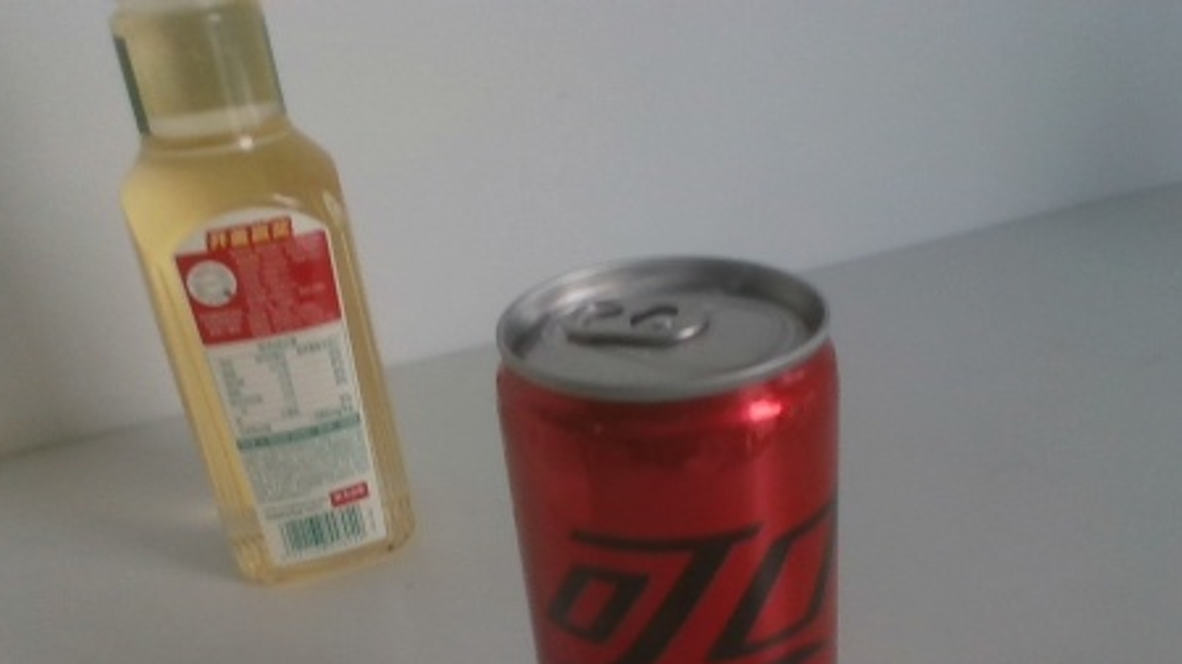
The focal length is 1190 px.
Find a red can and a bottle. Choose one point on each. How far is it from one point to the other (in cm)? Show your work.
Red can: pixel (668, 381), depth: about 17.3 cm
Bottle: pixel (229, 187), depth: about 32.0 cm
Gap in the image plane: about 13.2 cm
Depth gap = 32.0 - 17.3 = 14.7 cm
Total distance = sqrt(gap in the image plane^2 + depth gap^2) = sqrt(13.2^2 + 14.7^2) = 19.8 cm
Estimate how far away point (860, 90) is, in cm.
56.2
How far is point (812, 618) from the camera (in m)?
0.203
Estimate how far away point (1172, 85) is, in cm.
62.7
